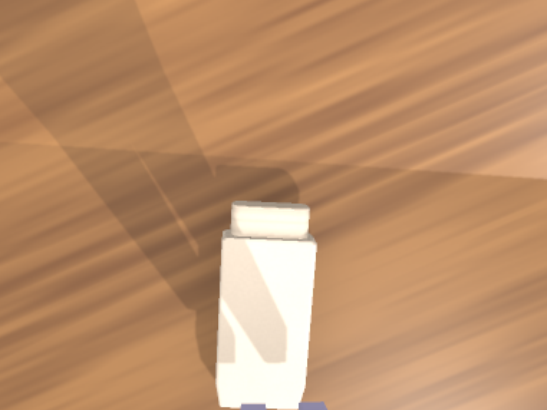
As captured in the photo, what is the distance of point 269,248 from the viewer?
0.117m

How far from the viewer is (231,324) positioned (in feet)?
0.395

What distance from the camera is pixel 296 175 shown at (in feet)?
0.406

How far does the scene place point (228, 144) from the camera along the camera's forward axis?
0.398 ft

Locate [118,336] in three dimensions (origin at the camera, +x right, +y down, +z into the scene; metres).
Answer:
(-0.038, 0.032, 0.129)

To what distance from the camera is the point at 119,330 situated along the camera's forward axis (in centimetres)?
12.8

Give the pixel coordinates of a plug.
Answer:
[264, 304]

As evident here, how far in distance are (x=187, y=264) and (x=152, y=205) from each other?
0.016 m

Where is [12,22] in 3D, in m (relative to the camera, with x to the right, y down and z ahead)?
(-0.057, -0.040, 0.113)

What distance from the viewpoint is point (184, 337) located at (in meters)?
0.130

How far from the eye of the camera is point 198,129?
0.120 metres

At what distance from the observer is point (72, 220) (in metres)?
0.122
